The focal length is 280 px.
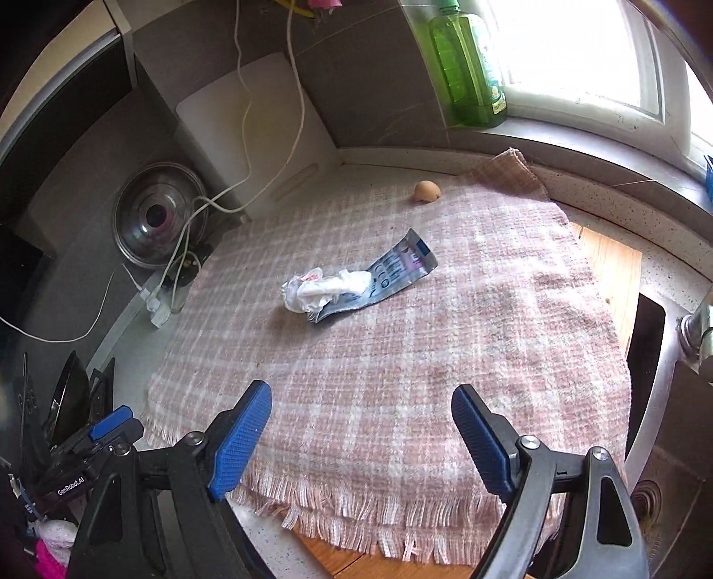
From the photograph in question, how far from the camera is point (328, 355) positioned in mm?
271

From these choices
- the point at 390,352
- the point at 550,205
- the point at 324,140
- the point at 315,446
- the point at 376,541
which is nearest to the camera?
the point at 376,541

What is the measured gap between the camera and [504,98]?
30.9 centimetres

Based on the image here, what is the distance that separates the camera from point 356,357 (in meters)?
0.256

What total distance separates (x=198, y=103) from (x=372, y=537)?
704 mm

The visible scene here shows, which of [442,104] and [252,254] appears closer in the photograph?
[442,104]

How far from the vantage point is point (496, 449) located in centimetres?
6.7

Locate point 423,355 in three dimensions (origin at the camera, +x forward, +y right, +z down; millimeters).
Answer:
(230, 55, 40)

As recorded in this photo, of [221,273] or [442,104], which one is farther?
[221,273]

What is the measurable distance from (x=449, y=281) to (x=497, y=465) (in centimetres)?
22.3

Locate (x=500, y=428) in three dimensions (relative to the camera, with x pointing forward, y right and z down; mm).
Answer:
(73, 45, 38)

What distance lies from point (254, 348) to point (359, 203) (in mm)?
294

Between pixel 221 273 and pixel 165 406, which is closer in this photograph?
pixel 165 406

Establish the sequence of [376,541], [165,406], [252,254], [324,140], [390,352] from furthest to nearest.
1. [324,140]
2. [252,254]
3. [165,406]
4. [390,352]
5. [376,541]

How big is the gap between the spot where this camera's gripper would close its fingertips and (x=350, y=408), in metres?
0.108

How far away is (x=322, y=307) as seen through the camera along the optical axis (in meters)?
0.293

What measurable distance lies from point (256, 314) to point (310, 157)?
423 mm

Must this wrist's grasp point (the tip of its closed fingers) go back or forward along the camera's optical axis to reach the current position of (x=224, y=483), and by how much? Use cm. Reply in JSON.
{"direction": "back", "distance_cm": 7.0}

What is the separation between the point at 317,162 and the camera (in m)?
0.596

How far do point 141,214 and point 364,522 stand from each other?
807mm

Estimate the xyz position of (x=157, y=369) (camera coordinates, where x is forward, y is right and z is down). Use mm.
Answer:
(401, -376, 114)

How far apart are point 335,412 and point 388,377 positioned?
0.056m

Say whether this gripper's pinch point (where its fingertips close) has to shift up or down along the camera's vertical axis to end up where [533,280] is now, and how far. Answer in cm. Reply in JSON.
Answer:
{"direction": "up", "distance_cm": 6.4}

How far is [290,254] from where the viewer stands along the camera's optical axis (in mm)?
436

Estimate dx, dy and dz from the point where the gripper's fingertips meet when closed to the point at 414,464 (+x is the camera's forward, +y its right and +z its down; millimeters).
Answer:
(44, 39, 77)

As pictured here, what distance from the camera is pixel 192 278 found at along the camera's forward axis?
0.575m

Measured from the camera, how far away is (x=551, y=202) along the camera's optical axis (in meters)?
0.275
